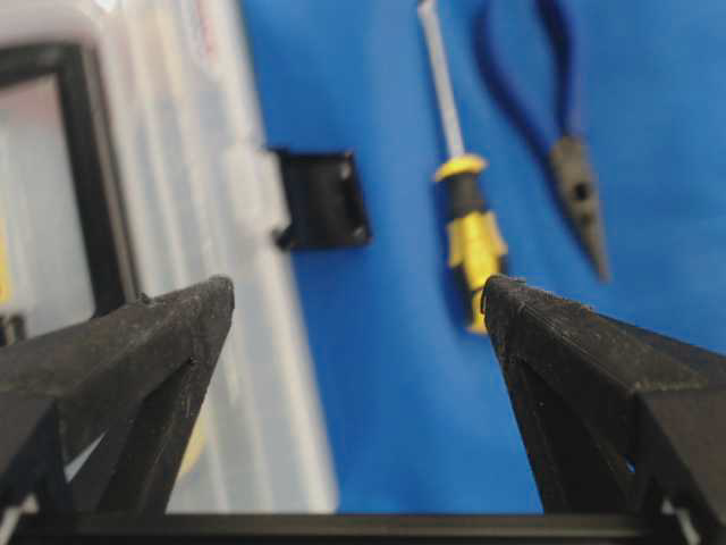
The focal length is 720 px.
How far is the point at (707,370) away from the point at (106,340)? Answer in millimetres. Estimated: 90 millimetres.
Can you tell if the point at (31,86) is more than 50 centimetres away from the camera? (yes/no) no
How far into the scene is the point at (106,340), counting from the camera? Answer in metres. Approximately 0.116 metres.
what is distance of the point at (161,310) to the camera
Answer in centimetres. Roughly 13.4 centimetres from the viewpoint.
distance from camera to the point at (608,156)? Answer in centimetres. 34.7 centimetres from the camera.
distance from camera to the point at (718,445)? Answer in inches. It's roughly 3.4 inches from the lens.
